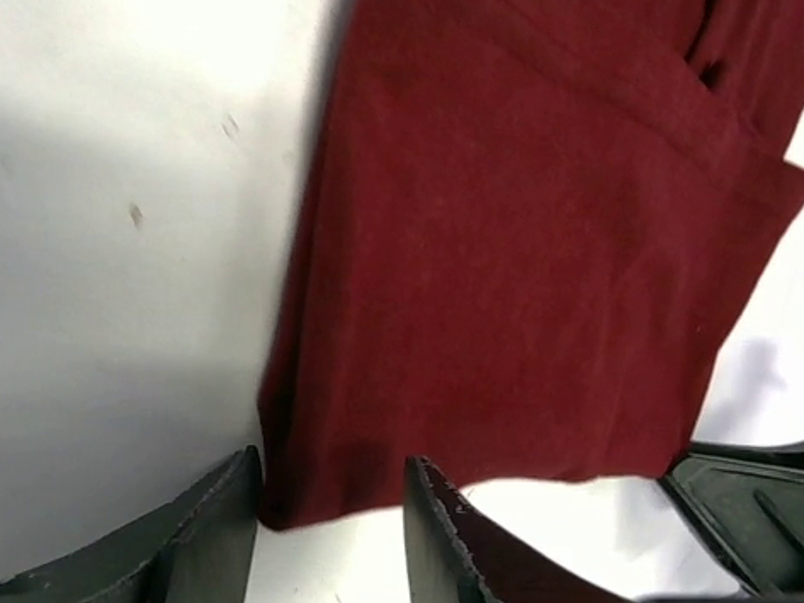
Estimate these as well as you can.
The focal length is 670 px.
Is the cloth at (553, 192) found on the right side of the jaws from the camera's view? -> Yes.
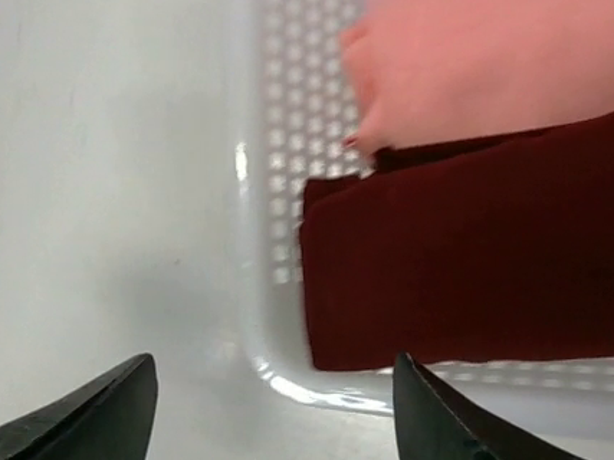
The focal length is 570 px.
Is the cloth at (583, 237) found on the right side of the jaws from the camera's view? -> Yes.
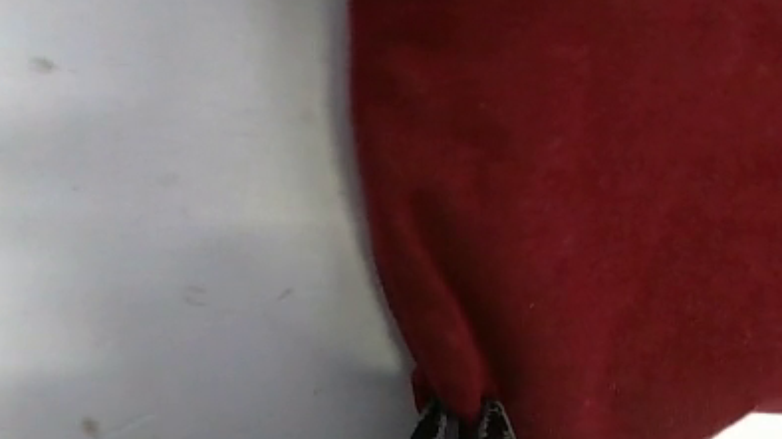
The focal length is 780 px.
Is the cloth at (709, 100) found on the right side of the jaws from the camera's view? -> Yes.
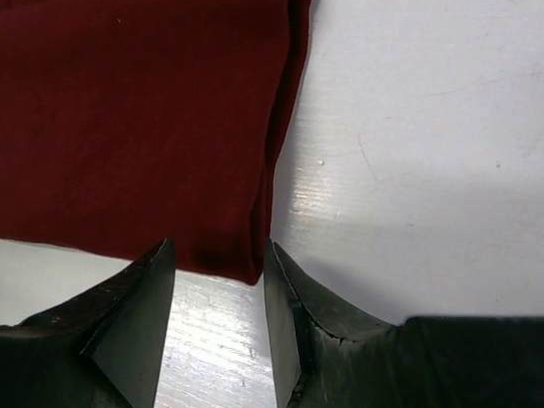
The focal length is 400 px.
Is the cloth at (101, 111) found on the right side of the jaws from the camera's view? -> No.
